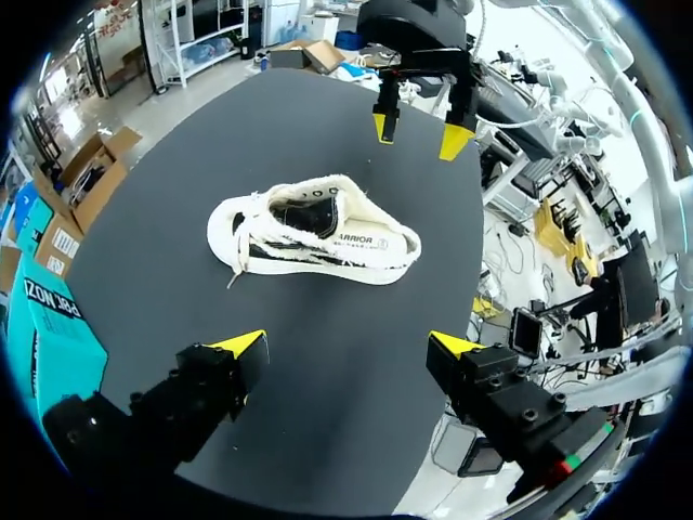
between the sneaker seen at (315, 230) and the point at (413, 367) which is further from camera point at (413, 367)
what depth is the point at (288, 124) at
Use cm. 39.7
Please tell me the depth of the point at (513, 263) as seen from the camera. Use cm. 141.0
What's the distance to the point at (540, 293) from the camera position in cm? 137.9
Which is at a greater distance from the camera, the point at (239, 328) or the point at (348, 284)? point at (348, 284)
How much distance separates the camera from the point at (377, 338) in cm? 26.4
